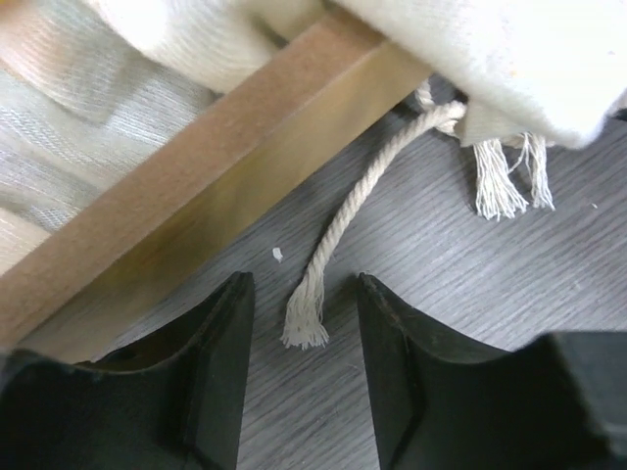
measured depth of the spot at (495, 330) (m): 0.15
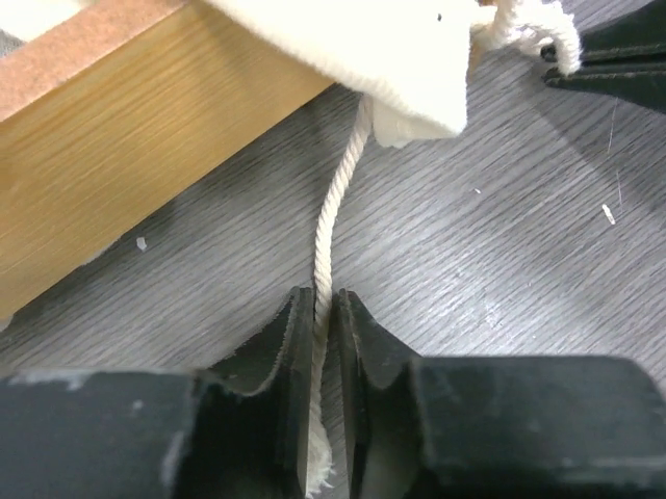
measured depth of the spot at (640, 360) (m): 0.15
